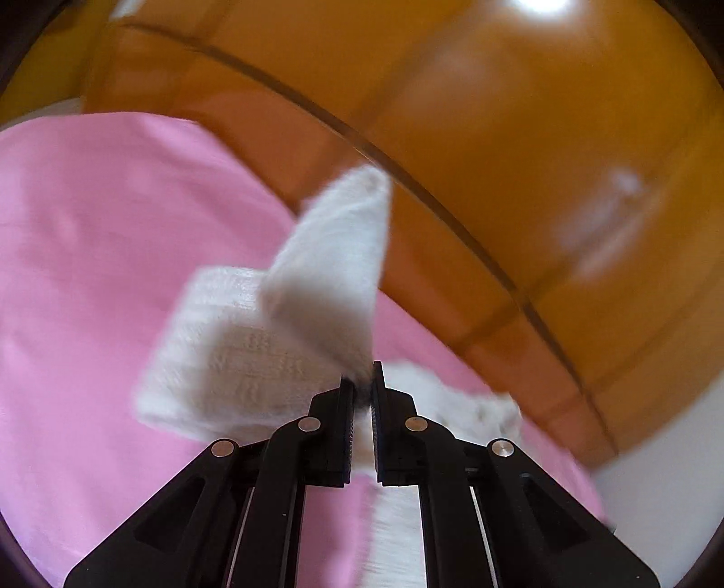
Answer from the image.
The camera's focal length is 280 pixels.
From this vantage point, how far off is pixel x=526, y=109? (Unit: inches) Number only.
11.4
How far does pixel x=519, y=268 lie from the point of view of this shot? (Unit: inches) Number only.
17.3
What's the depth of pixel x=563, y=250 in this frame? (Unit: inches) Number only.
15.6
From the camera, how far is pixel x=322, y=82? (Unit: inches) Number only.
13.1
Guess how far pixel x=191, y=115 is from the lens. (Unit: inches) Number only.
14.9
